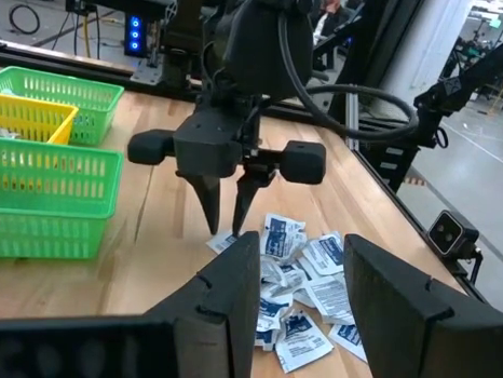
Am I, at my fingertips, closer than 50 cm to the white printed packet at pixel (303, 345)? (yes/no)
Yes
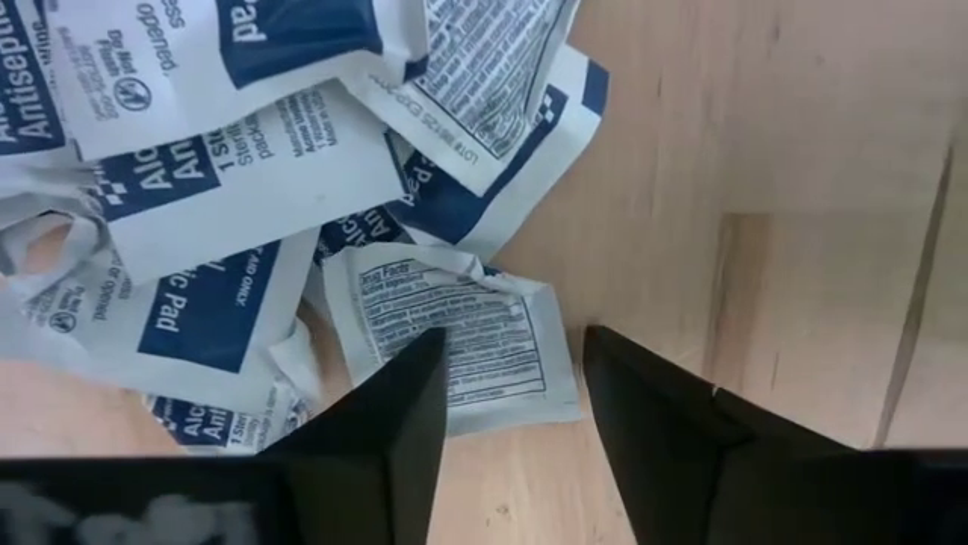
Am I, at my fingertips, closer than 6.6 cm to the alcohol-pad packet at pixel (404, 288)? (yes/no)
Yes
